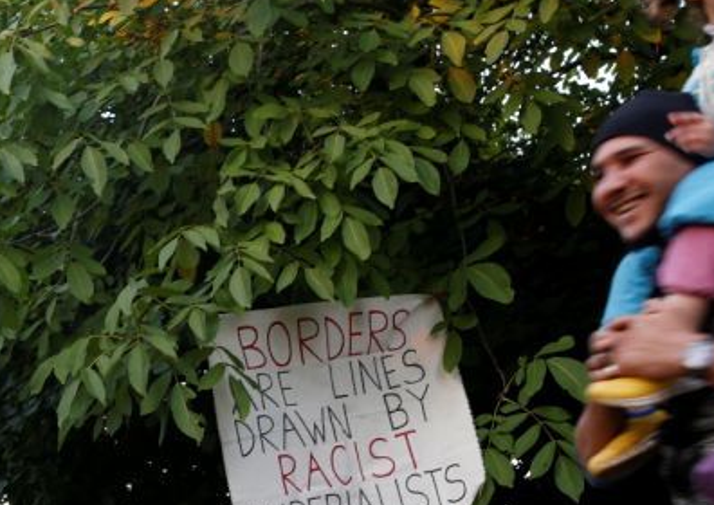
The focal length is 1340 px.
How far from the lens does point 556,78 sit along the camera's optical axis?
4182 mm

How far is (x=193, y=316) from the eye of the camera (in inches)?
128

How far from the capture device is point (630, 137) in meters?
1.70

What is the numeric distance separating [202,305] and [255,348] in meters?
0.49

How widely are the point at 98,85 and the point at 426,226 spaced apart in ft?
3.85

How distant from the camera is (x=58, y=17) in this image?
11.8 feet

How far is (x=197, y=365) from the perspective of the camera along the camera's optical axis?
3.60 meters

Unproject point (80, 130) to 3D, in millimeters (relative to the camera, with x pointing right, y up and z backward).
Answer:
(-776, 341, -3744)

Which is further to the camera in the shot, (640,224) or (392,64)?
(392,64)

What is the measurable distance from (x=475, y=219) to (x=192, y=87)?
1.02 meters

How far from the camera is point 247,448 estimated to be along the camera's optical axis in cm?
377

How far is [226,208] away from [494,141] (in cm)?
154

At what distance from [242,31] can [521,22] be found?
0.81 m

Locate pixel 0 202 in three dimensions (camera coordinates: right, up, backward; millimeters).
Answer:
(-1089, 152, -4069)

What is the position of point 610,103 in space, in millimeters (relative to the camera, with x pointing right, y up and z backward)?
(835, 489, -4469)

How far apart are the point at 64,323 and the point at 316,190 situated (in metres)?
1.08

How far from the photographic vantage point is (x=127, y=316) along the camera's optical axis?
10.9 feet

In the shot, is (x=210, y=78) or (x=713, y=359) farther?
(x=210, y=78)

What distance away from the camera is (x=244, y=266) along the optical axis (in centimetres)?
335

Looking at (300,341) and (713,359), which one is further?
(300,341)

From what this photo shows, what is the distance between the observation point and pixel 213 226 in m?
3.55
